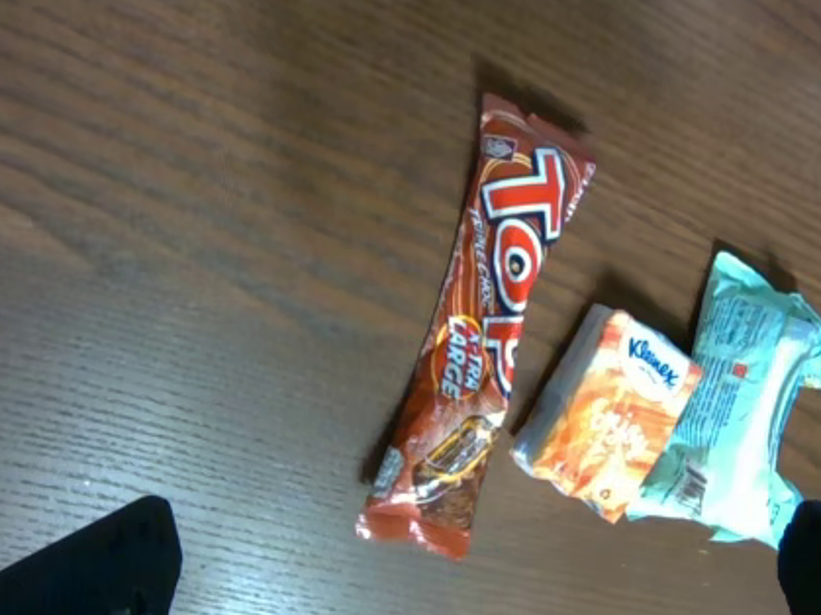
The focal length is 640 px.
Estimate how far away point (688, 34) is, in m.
0.27
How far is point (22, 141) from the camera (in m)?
0.21
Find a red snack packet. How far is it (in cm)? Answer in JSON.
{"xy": [533, 173], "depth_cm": 22.6}
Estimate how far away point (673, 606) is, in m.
0.31
